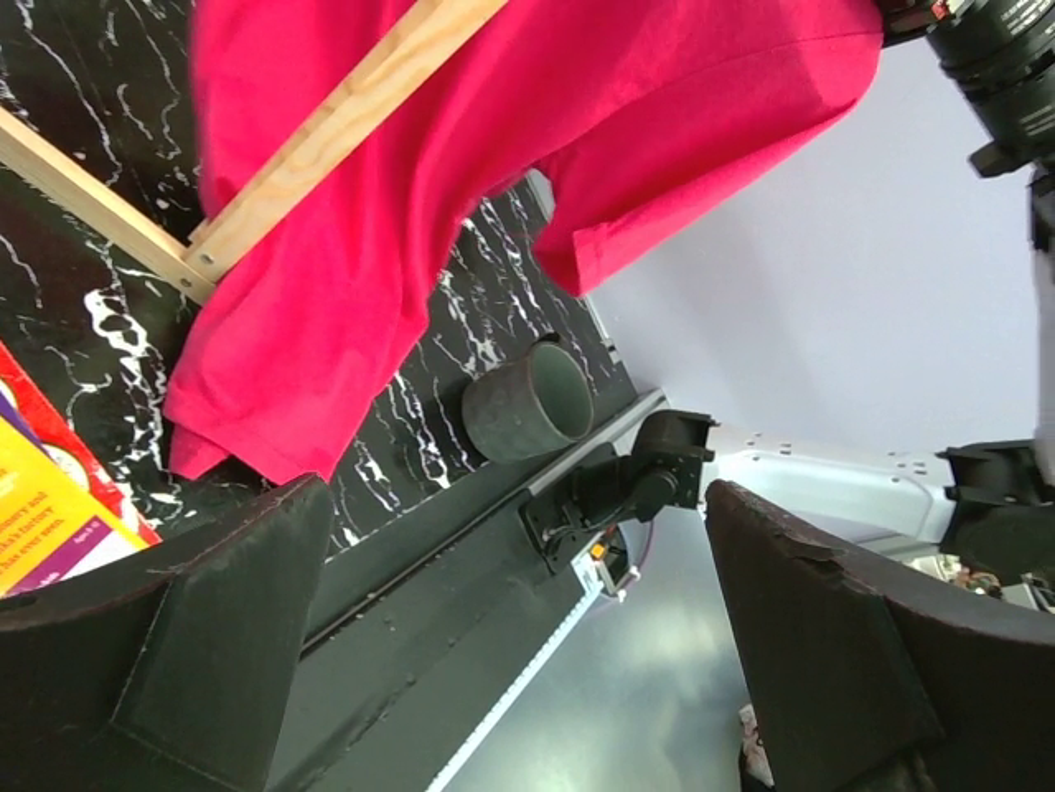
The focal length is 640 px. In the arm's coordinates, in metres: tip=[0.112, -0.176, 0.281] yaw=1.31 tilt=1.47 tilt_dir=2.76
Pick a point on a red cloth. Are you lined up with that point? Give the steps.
Red cloth: at (650, 106)
Spot straight below the gripper: (90, 637)
Error right in the image ~ 0.120 m
Error up in the image ~ 0.291 m
Image right, in the arm's axes = (cos(yaw), sin(yaw)) = (cos(1.31), sin(1.31)) = (0.258, 0.966)
Image up, in the arm's axes = (-sin(yaw), cos(yaw)) = (-0.966, 0.258)
Move = error right * image right + error up * image up = 0.120 * (0.258, 0.966) + 0.291 * (-0.966, 0.258) = (-0.250, 0.191) m
Goal = tip + move = (0.112, -0.176) + (-0.250, 0.191) = (-0.138, 0.015) m
Length of the move = sqrt((-0.250)**2 + 0.191**2) = 0.315 m
Lined up (within 0.02 m)? 0.315 >= 0.02, so no
